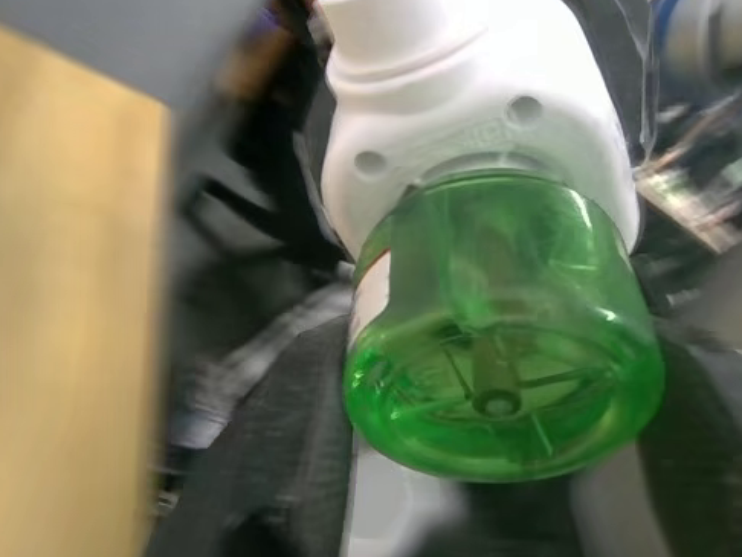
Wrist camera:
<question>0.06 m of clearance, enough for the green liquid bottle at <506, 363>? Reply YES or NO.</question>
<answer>YES.</answer>
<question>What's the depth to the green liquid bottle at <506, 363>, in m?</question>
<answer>0.072</answer>
